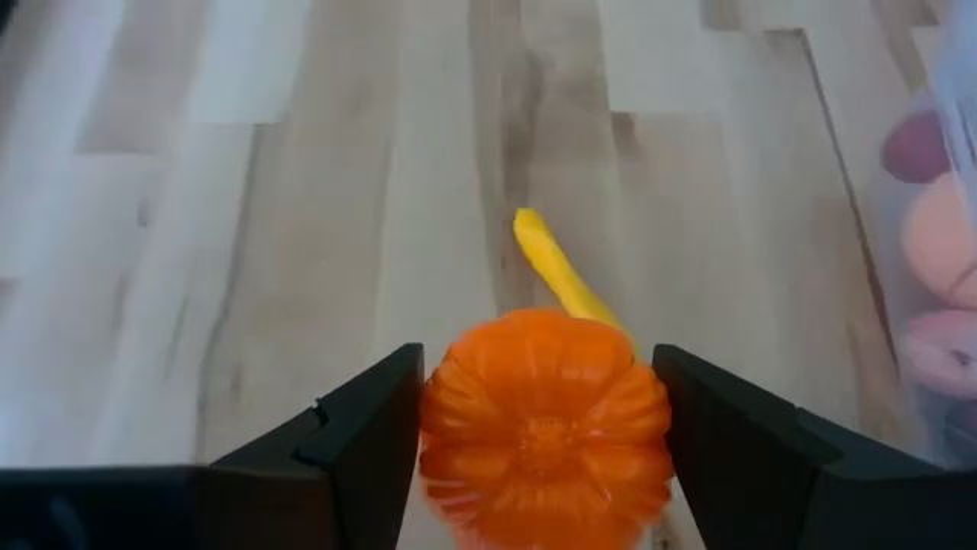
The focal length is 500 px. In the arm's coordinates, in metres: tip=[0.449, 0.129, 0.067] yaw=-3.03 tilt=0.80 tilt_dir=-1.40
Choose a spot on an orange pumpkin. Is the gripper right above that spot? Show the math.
Orange pumpkin: pixel (542, 411)
Spot straight below the gripper: (538, 366)
Error right in the image ≈ 0.001 m
Error up in the image ≈ -0.013 m
Image right, in the arm's axes = (cos(yaw), sin(yaw)) = (cos(-3.03), sin(-3.03)) = (-0.994, -0.111)
Image up, in the arm's axes = (-sin(yaw), cos(yaw)) = (0.111, -0.994)
Move = error right · image right + error up · image up = 0.001 · (-0.994, -0.111) + (-0.013) · (0.111, -0.994) = (-0.002, 0.013) m
New position = tip + move = (0.449, 0.129) + (-0.002, 0.013) = (0.447, 0.142) m
Distance to move = √((-0.002)² + 0.013²) = 0.013 m
Lined up (within 0.02 m)? 0.013 < 0.02, so yes
